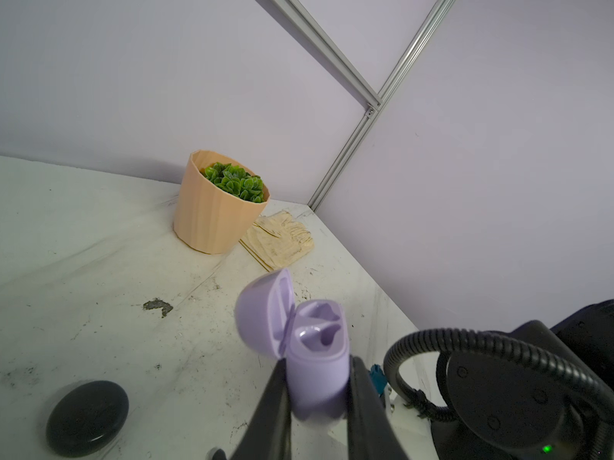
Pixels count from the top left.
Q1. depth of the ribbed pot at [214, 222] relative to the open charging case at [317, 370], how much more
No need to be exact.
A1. approximately 33 centimetres

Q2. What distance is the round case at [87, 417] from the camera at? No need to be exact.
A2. approximately 21 centimetres

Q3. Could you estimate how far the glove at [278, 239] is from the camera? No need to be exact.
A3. approximately 61 centimetres

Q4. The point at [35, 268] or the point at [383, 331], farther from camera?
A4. the point at [383, 331]

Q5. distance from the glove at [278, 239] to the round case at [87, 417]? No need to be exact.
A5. approximately 42 centimetres

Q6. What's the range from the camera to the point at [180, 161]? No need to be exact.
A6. approximately 56 centimetres

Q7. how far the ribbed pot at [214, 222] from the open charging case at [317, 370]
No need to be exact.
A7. approximately 36 centimetres

